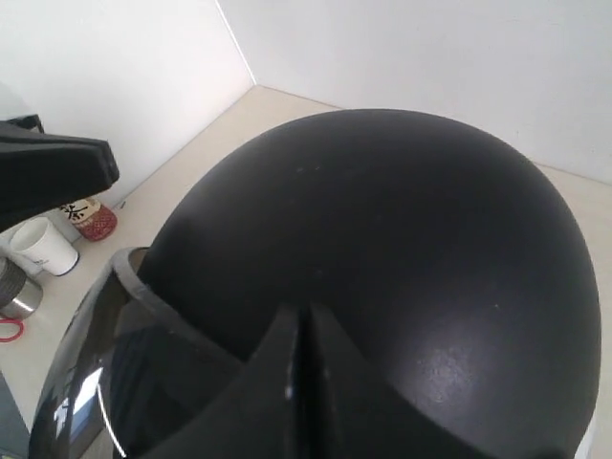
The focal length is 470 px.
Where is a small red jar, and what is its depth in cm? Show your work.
Pixel: (92, 218)
Endpoints: (77, 228), (103, 205)
Apparent span = sqrt((103 - 77)^2 + (228 - 205)^2) = 35 px
Real span ≈ 6.1 cm
Distance = focal length * real span / apparent span = 470 * 6.1 / 35 = 81.9 cm
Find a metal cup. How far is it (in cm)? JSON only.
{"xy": [14, 288], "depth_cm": 79.8}
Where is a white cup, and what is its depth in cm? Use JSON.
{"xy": [43, 247], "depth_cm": 81.4}
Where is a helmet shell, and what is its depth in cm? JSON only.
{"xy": [402, 220], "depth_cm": 15.1}
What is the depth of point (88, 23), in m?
0.798
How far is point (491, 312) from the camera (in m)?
0.141
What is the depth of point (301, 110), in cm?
96.2
